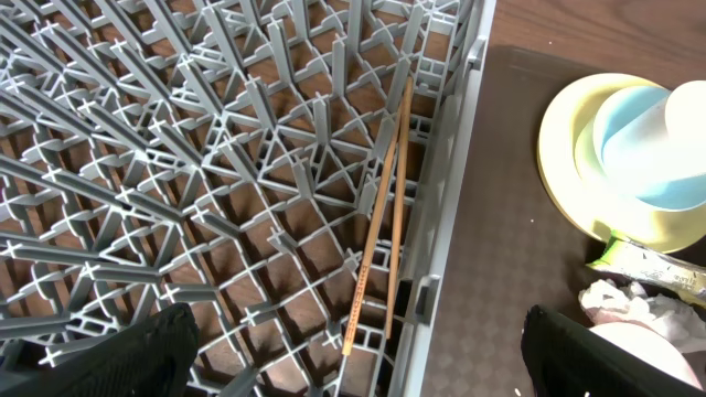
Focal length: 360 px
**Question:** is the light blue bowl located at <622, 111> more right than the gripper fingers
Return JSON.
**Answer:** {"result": true}

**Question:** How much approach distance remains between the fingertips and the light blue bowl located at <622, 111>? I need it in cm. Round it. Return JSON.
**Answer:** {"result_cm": 26}

